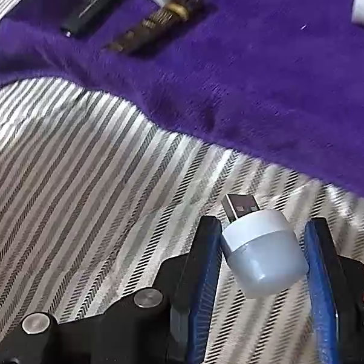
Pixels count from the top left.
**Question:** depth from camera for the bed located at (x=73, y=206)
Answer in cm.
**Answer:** 19.5 centimetres

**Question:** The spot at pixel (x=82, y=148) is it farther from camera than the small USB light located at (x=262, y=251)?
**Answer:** yep

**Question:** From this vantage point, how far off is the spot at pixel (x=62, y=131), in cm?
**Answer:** 22.1 centimetres

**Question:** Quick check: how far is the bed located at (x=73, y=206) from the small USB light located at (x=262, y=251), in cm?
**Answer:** 12.2 centimetres

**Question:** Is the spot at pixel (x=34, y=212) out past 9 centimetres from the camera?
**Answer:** yep

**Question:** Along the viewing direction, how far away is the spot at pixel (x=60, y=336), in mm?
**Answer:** 79 millimetres

